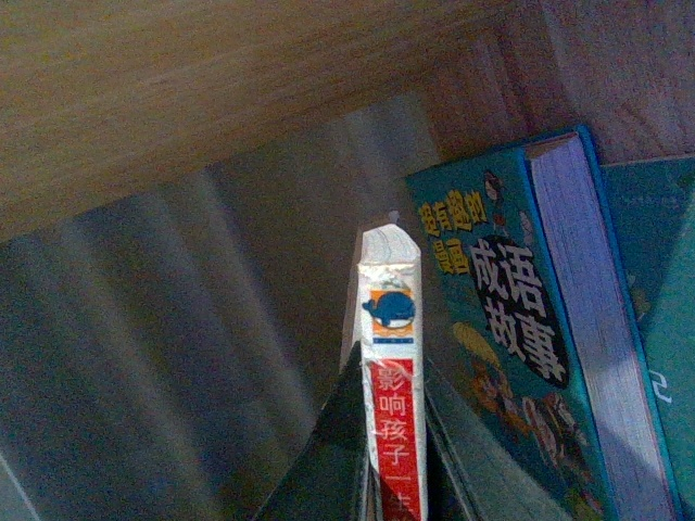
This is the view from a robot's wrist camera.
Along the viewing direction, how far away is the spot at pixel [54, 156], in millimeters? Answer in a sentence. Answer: The spot at pixel [54, 156] lies at roughly 183 mm from the camera.
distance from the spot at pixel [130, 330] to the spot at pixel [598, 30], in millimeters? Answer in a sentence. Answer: Going straight from the spot at pixel [130, 330] to the spot at pixel [598, 30] covers 484 mm.
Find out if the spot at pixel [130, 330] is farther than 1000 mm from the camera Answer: no
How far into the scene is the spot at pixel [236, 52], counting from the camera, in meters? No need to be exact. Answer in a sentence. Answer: Along the camera's viewing axis, the spot at pixel [236, 52] is 0.15 m out.
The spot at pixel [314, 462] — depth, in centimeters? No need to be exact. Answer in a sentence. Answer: The spot at pixel [314, 462] sits 6 cm from the camera.
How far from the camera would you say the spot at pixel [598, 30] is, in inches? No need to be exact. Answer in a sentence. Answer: Measured from the camera, the spot at pixel [598, 30] is 7 in away.
